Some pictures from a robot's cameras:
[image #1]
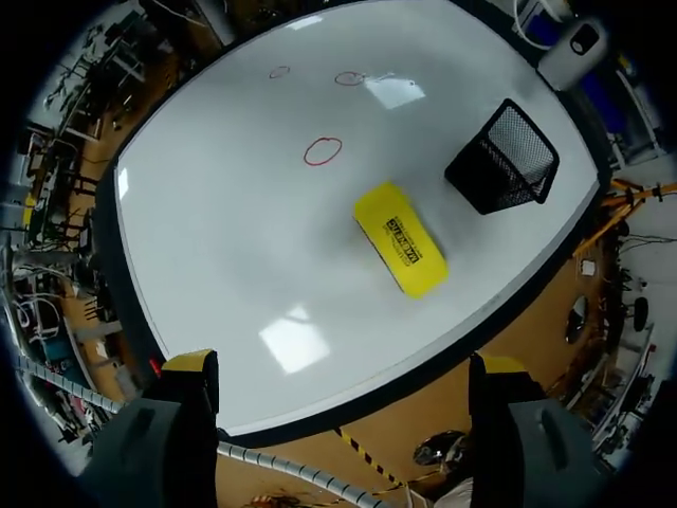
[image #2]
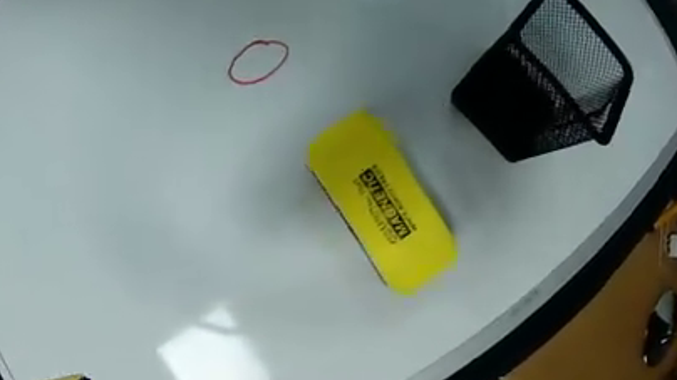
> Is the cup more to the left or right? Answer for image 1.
right
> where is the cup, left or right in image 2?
right
